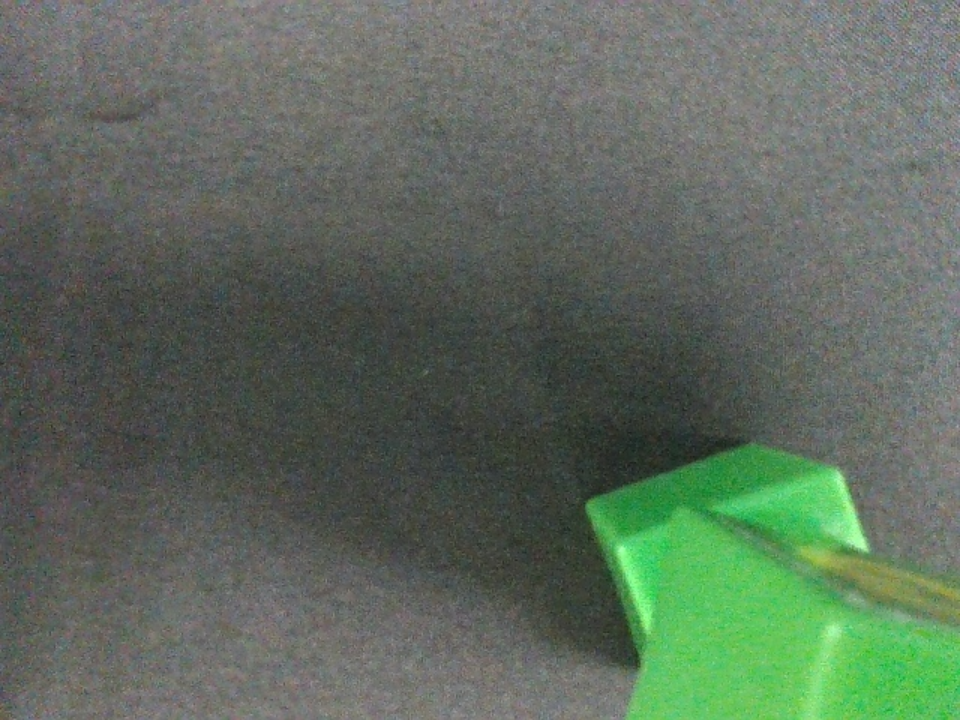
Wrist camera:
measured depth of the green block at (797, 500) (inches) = 4.7
